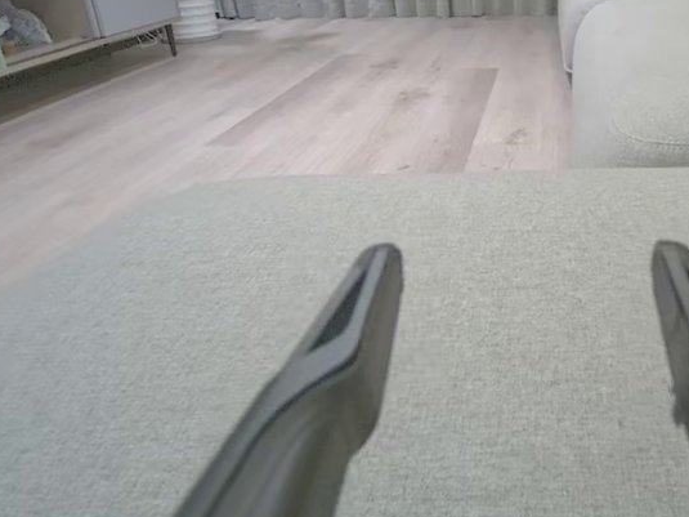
Measured from the camera, point <329, 377> is 8.0 centimeters away.
The real-world distance between point <150, 478> and point <39, 191> is approximately 154.8 centimeters.
Comparing point <150, 478> and point <339, 0>, the more distant object is point <339, 0>.
The distance between the camera and point <528, 506> comes out to 20.2 centimeters.
Depth-wise, of point <285, 334> and point <471, 120>, the nearer is point <285, 334>.
The estimated depth of point <39, 191> from the camera is 165.5 centimeters.
distance from point <471, 120> to point <329, 377> is roughly 177.5 centimeters
